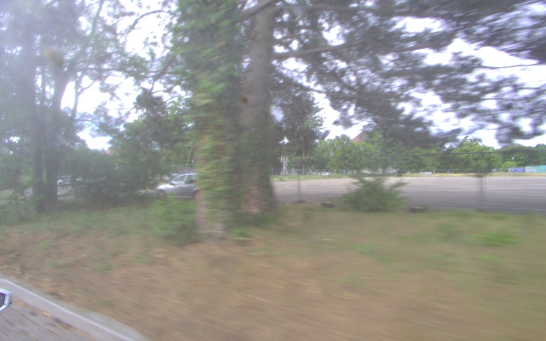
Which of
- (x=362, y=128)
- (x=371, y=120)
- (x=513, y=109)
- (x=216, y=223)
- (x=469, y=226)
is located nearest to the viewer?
(x=216, y=223)

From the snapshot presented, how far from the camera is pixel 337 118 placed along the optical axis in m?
13.3

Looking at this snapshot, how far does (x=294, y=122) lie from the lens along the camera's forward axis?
14028 millimetres

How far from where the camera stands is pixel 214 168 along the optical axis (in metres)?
4.81

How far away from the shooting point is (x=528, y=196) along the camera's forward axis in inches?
623

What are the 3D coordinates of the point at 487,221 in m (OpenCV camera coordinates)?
(5.25, 1.20, 7.24)

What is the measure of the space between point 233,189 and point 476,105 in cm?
665

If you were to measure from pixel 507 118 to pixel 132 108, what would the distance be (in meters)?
11.3

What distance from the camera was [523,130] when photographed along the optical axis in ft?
25.4

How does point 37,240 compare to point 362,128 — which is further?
point 362,128

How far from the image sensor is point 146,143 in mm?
11806

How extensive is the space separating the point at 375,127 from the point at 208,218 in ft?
35.5

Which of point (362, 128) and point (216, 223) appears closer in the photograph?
point (216, 223)

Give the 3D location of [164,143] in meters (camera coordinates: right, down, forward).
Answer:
(-4.63, -1.10, 12.87)

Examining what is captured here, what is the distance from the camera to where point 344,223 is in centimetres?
684

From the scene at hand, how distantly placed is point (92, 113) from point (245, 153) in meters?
12.7

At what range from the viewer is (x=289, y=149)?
15740 millimetres

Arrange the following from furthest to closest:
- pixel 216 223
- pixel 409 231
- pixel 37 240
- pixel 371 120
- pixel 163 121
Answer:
pixel 371 120 → pixel 163 121 → pixel 37 240 → pixel 409 231 → pixel 216 223

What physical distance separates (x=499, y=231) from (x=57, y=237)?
8.18 meters

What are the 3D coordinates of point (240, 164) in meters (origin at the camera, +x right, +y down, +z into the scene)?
(-0.54, -0.09, 5.07)

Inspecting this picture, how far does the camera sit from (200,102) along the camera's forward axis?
472 cm

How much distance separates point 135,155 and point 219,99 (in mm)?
8958

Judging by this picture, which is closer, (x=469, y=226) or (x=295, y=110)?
(x=469, y=226)
